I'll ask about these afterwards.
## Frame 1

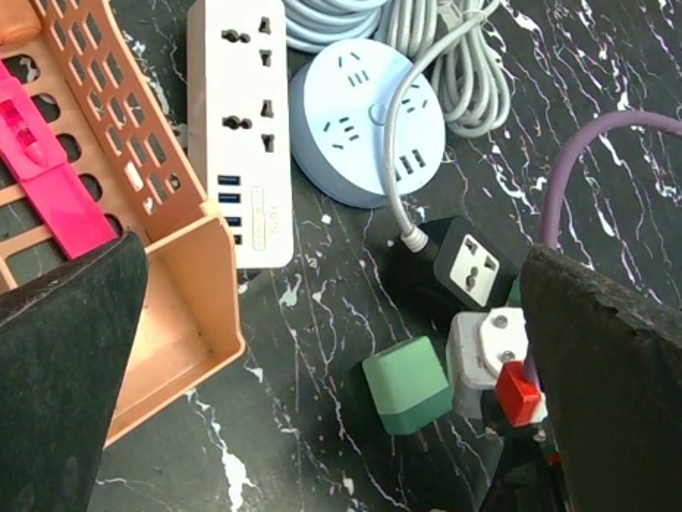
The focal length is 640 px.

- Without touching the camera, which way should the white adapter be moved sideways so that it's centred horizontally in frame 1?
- right
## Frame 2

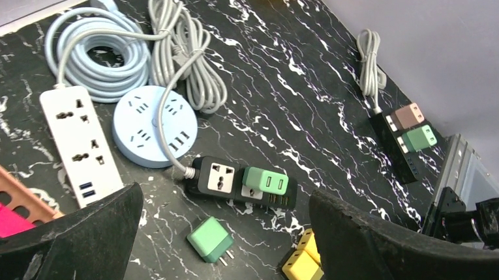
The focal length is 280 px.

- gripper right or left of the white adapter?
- right
